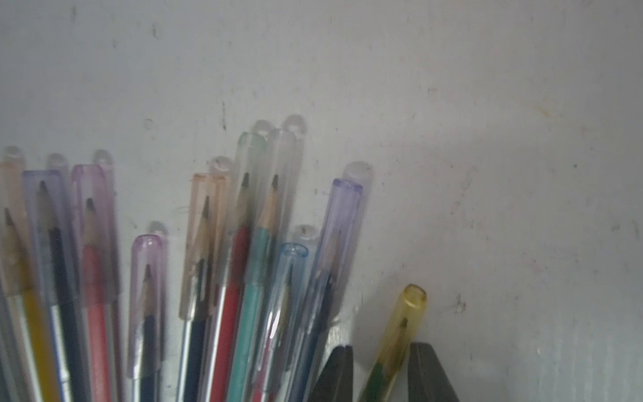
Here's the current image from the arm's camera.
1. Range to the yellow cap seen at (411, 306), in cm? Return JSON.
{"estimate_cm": 9.4}
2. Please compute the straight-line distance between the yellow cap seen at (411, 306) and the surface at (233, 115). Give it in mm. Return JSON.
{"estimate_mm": 85}
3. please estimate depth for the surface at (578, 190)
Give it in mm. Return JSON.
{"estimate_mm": 78}
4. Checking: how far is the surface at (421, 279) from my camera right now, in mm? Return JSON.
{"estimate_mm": 94}
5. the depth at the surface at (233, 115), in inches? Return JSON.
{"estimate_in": 4.3}
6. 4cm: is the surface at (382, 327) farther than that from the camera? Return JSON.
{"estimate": true}
